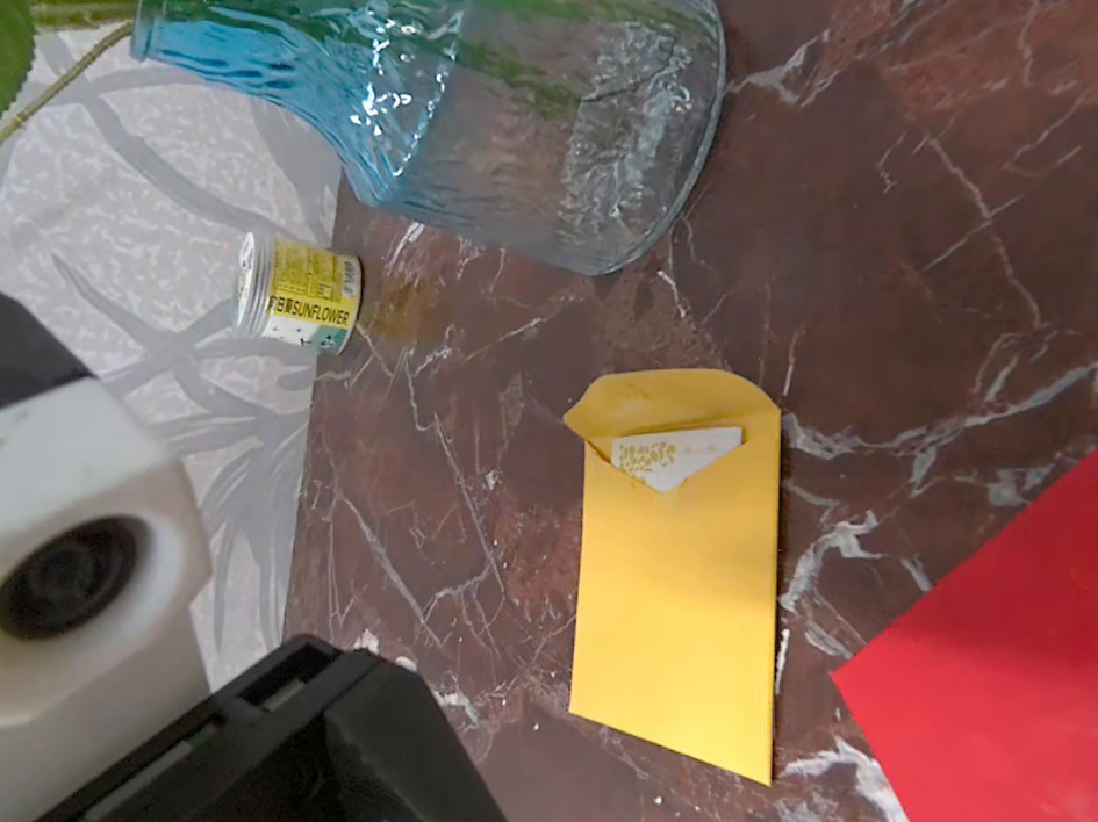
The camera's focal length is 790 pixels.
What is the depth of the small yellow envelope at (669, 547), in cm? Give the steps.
Real size: about 12.7 cm
Edge pixels: (665, 745), (673, 371)
Apparent size = sqrt((673 - 665)^2 + (745 - 371)^2) = 374 px
Distance from the camera = focal length * real size / apparent size = 790 * 12.7 / 374 = 26.8 cm
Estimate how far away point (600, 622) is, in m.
0.326
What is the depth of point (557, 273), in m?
0.396
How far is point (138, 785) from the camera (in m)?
0.139
